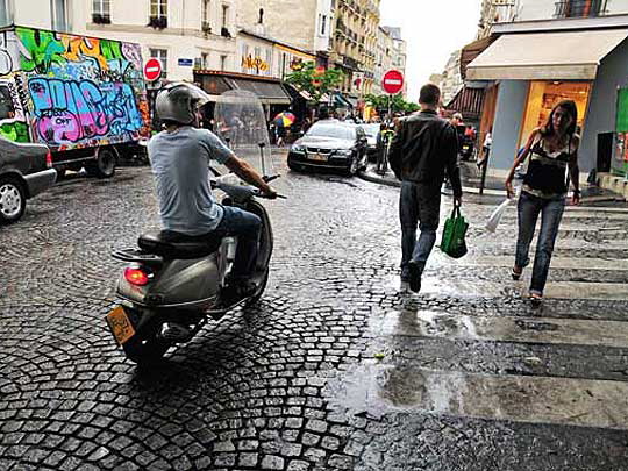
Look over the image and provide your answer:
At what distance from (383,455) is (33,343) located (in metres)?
2.80

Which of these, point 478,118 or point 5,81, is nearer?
point 5,81

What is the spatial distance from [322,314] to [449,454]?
2.03 m

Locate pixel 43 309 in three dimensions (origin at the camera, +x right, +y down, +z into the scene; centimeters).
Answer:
(-243, 67, 456)

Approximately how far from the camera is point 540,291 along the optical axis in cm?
510

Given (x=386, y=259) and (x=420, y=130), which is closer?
(x=420, y=130)

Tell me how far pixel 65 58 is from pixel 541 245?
456 inches

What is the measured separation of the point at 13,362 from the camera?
363 cm

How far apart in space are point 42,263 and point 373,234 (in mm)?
4577

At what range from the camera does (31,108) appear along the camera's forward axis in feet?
35.8

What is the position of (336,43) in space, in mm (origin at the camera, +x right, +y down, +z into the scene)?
(2513, -21478, 58141)

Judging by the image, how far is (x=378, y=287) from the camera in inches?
216

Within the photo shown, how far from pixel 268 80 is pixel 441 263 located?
30.2m

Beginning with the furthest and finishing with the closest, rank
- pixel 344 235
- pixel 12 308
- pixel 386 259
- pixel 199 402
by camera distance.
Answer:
1. pixel 344 235
2. pixel 386 259
3. pixel 12 308
4. pixel 199 402

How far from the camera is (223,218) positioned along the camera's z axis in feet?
12.8

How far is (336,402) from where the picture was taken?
328 cm

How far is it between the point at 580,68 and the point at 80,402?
1384cm

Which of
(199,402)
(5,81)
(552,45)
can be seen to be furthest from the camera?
(552,45)

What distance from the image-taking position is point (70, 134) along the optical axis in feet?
39.0

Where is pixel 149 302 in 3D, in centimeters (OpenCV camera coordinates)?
(-108, 44, 334)

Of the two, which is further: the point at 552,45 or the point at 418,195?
the point at 552,45

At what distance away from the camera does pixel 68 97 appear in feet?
39.2

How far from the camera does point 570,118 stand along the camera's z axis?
487cm
